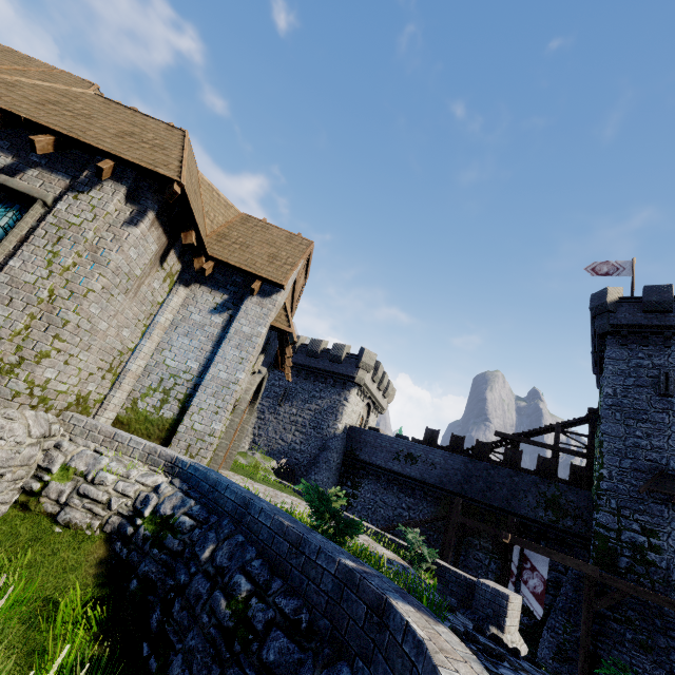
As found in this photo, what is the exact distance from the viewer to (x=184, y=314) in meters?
10.1

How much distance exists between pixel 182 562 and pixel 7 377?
468 centimetres

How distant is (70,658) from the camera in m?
4.19

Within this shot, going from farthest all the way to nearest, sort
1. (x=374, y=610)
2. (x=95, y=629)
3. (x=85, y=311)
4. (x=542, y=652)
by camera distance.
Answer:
1. (x=542, y=652)
2. (x=85, y=311)
3. (x=95, y=629)
4. (x=374, y=610)

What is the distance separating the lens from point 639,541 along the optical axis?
17.1 metres

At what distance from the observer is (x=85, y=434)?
289 inches

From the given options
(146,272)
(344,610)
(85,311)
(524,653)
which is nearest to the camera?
(344,610)

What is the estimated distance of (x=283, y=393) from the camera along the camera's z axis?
1276 inches

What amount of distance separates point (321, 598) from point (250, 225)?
38.8 feet

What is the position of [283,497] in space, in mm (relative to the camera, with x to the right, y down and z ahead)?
(-1954, 5748, 12141)

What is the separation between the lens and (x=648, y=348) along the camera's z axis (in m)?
20.8

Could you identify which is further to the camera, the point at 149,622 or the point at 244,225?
the point at 244,225

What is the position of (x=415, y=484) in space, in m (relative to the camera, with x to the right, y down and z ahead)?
(5.91, 11.21, 25.72)

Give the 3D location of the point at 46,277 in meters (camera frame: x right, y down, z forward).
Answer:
(-5.71, -1.17, 6.63)

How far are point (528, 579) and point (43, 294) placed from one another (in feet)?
73.2

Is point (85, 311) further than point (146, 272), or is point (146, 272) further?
point (146, 272)

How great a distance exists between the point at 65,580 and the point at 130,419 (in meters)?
4.14

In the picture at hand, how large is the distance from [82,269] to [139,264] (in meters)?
1.26

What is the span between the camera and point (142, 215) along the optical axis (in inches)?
300

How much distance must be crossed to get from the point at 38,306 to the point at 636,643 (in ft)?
83.9

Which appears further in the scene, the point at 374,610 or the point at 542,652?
the point at 542,652

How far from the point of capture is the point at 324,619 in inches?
143

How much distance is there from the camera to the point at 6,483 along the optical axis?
19.6ft
